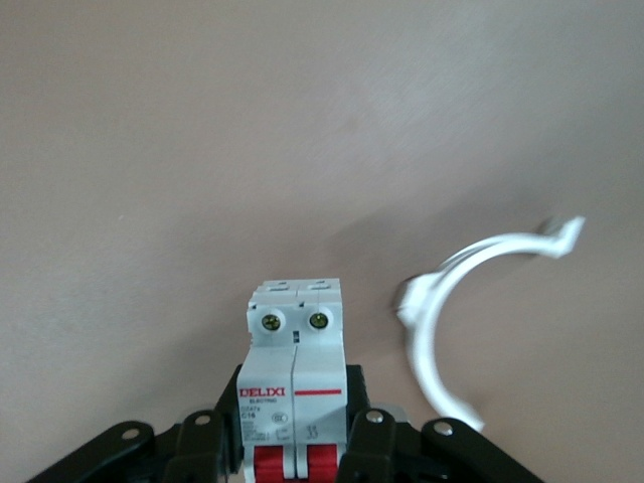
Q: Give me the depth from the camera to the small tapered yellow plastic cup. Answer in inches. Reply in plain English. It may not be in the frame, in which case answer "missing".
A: missing
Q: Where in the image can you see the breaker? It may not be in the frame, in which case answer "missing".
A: (295, 386)
